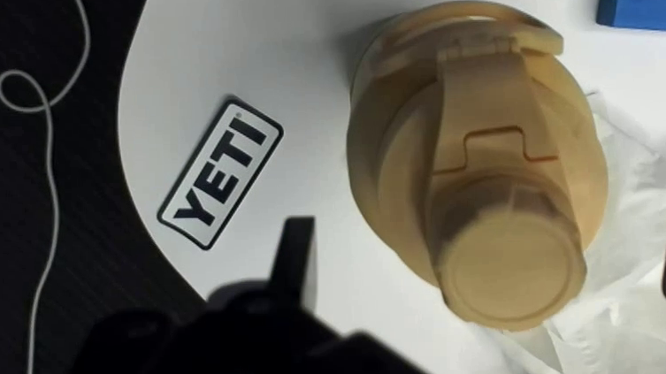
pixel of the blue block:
column 660, row 5
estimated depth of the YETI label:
0.437m
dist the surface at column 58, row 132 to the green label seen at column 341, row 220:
not in this picture
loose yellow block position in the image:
can't see any loose yellow block
